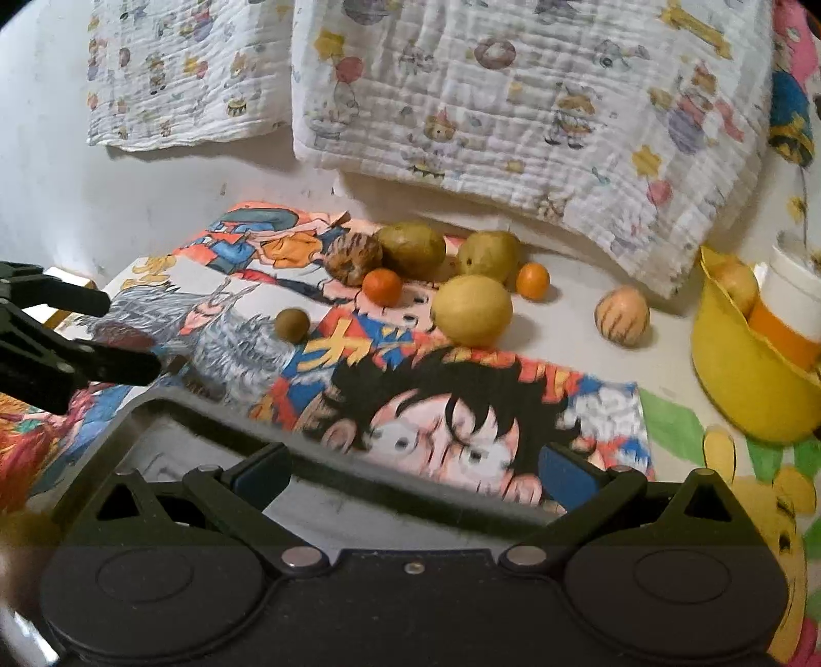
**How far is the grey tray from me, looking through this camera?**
The depth is 202 mm.

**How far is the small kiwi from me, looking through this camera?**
The depth is 279 mm.

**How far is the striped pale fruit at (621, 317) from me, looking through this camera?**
The depth is 302 mm.

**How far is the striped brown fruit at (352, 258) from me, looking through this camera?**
The depth is 327 mm.

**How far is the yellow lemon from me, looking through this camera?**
The depth is 274 mm.

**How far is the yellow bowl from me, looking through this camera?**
The depth is 226 mm.

